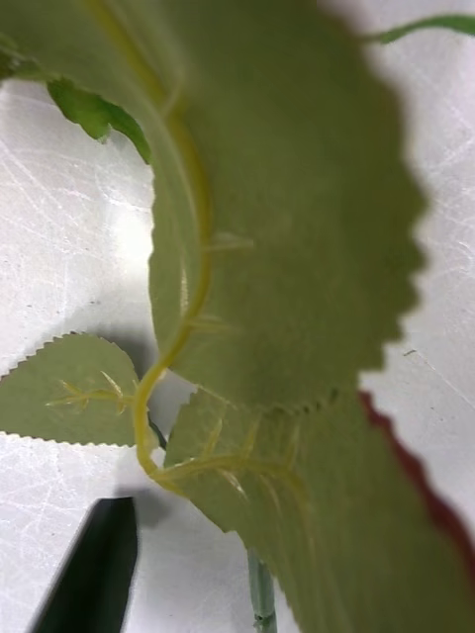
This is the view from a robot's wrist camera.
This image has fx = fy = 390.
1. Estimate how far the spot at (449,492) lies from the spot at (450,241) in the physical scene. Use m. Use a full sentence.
A string stretched from the spot at (450,241) to the spot at (449,492) would measure 0.065 m.
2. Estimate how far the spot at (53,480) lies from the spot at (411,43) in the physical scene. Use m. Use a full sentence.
A string stretched from the spot at (411,43) to the spot at (53,480) would measure 0.131 m.
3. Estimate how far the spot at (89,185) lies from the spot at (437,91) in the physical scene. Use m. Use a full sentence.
A string stretched from the spot at (437,91) to the spot at (89,185) would measure 0.070 m.
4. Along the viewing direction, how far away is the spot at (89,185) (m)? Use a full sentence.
The spot at (89,185) appears at a camera distance of 0.080 m.
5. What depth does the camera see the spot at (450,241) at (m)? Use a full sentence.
The spot at (450,241) has a depth from the camera of 0.080 m.
